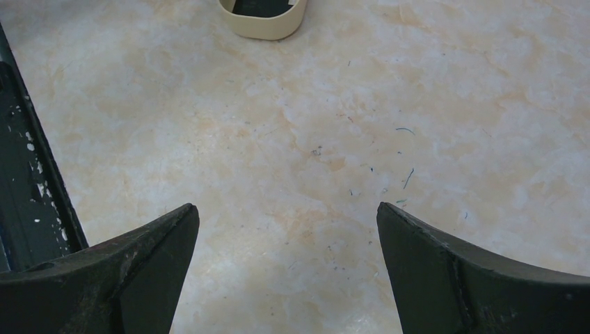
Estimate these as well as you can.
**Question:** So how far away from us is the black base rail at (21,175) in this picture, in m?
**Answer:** It's 0.354 m away.

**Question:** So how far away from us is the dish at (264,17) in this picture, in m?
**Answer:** It's 0.373 m away.

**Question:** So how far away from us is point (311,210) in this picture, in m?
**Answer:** It's 0.315 m away.

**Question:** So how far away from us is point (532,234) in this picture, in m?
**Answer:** It's 0.289 m away.

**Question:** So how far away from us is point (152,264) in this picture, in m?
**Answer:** It's 0.100 m away.

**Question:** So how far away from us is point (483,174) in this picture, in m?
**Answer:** It's 0.309 m away.

